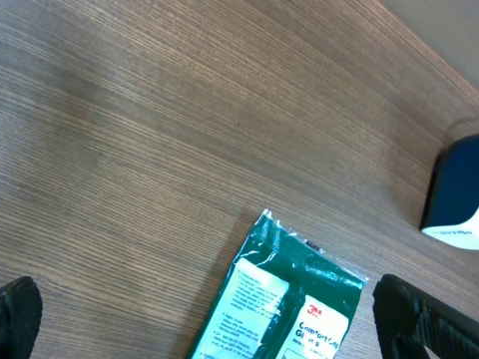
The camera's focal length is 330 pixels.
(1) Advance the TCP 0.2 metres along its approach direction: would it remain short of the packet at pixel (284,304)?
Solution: No
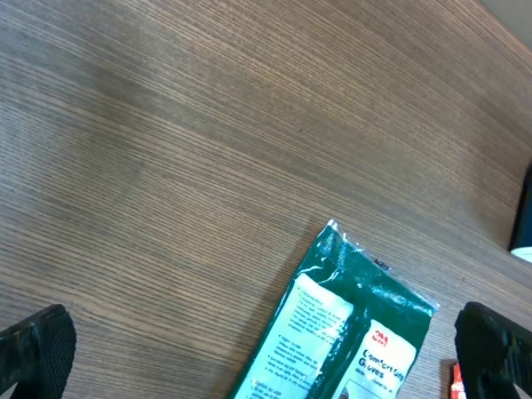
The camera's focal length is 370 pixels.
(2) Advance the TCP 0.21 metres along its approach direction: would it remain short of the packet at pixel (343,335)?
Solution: No
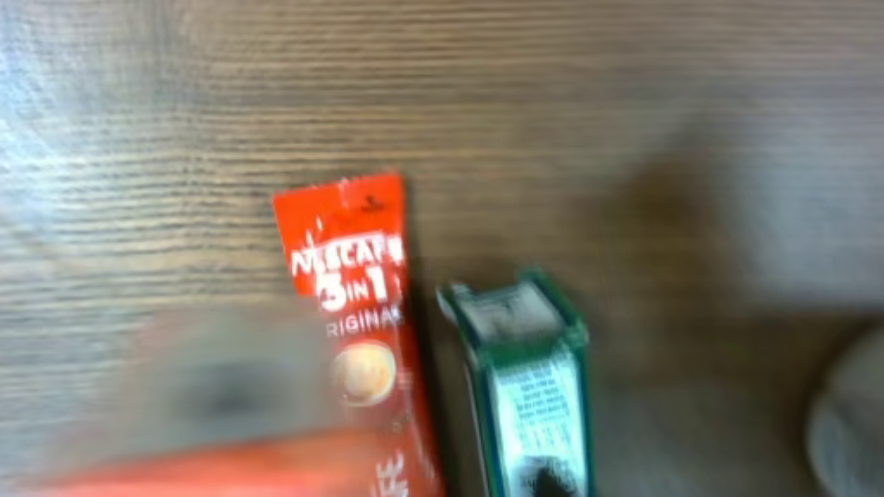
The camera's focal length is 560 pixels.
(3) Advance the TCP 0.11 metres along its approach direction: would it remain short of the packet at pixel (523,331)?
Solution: No
